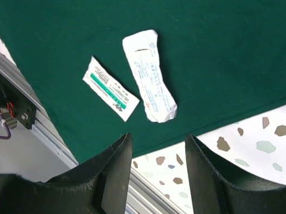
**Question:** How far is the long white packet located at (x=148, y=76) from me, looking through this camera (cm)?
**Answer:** 25.9

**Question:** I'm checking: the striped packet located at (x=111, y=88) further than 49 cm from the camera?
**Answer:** no

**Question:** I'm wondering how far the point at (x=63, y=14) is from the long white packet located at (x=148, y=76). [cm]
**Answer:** 16.6

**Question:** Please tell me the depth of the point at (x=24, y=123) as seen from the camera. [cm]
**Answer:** 49.4

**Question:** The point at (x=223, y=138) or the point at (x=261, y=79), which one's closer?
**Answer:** point at (x=261, y=79)

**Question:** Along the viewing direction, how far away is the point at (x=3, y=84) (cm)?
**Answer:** 47.5

